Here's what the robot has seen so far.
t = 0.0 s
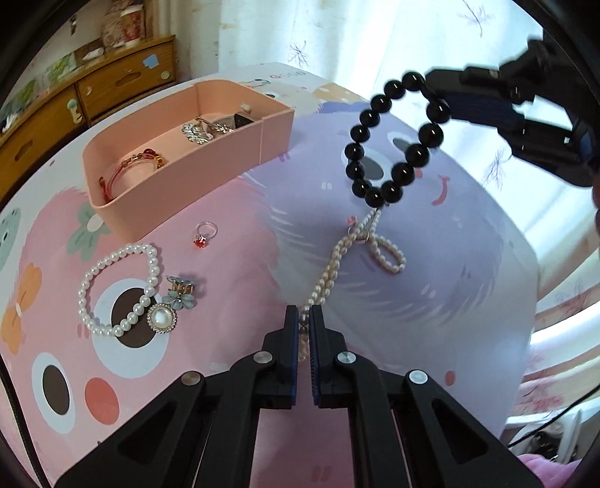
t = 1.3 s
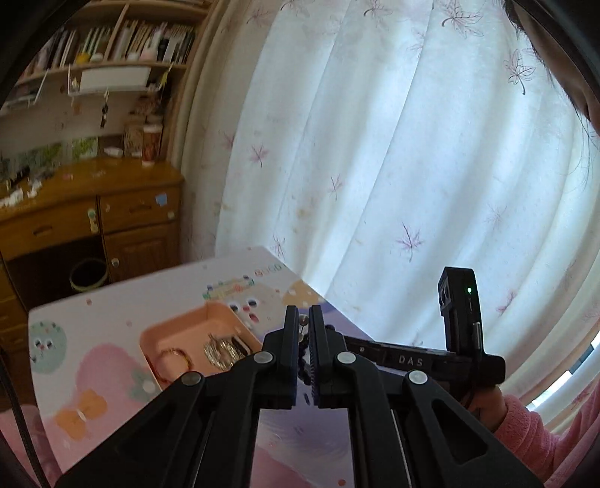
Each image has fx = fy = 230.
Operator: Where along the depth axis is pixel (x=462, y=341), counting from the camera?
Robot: 15 centimeters.
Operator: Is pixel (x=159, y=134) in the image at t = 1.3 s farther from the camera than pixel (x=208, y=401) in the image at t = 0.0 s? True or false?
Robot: True.
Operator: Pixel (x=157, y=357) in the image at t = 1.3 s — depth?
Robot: 29 centimeters.
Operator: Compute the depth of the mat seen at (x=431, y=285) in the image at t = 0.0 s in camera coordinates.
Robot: 17 centimeters.
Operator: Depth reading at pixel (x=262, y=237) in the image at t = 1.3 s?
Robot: 67 centimeters.
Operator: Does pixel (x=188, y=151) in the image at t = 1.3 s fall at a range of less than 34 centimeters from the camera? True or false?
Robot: False.
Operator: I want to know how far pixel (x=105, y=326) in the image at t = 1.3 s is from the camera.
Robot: 29 centimeters.
